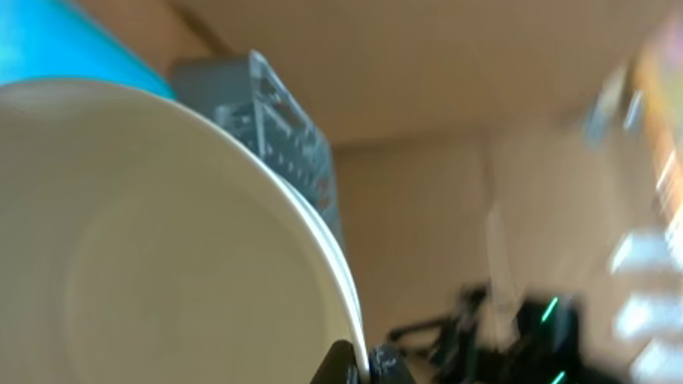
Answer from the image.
Depth to the point at 637,93, please. -> That's 126cm.
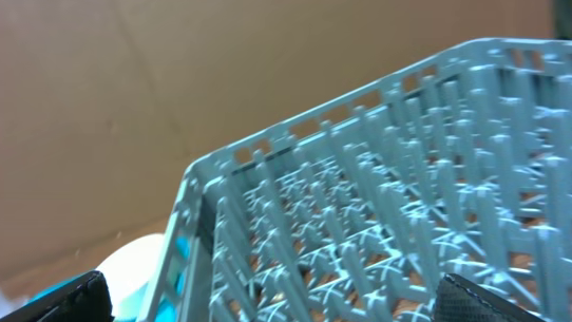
Depth to the point at 237,149, please. -> That's 54cm.
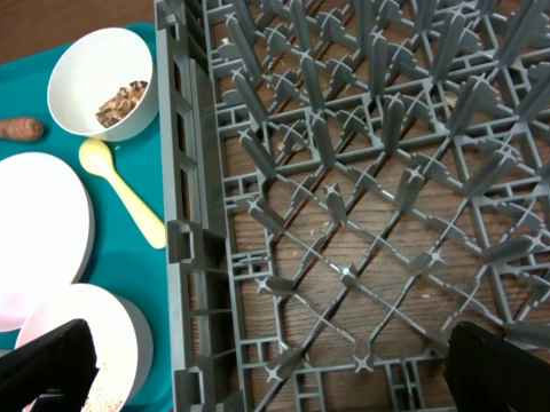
Depth to the point at 96,205, please. -> That's 39cm.
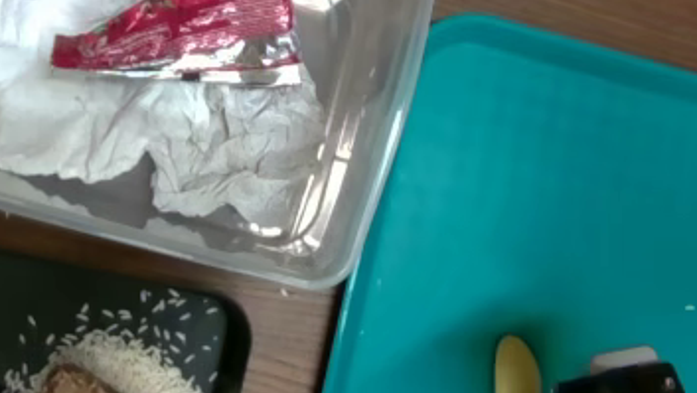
Depth to the point at 579,12, please. -> That's 43cm.
